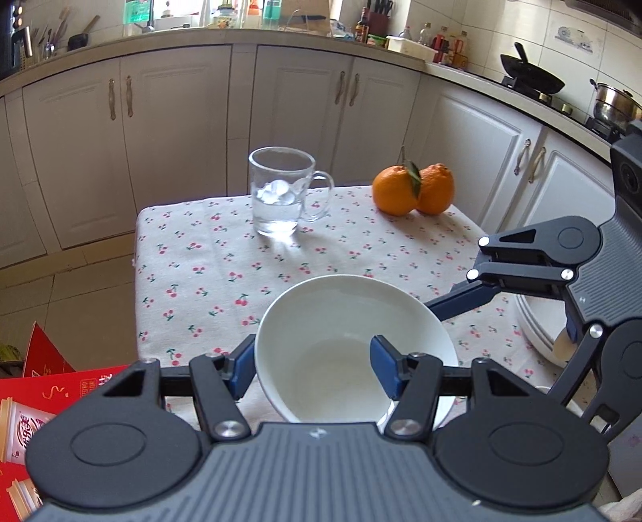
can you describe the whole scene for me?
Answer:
it's a kitchen with pale cabinets and a curved countertop running along the back. in front is a table with a floral cloth, holding a clear mug, two pieces of orange fruit and some white dishes. a dark gripper with blue-tipped fingers reaches in from the bottom and right.
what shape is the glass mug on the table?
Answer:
it's a cylinder with a curved handle on one side.
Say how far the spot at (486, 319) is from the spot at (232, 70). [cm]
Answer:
99.3
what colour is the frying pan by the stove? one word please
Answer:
black
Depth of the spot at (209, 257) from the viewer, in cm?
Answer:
33.4
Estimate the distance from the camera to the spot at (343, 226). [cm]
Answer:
42.3
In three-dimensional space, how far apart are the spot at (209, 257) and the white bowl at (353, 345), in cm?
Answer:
22.2
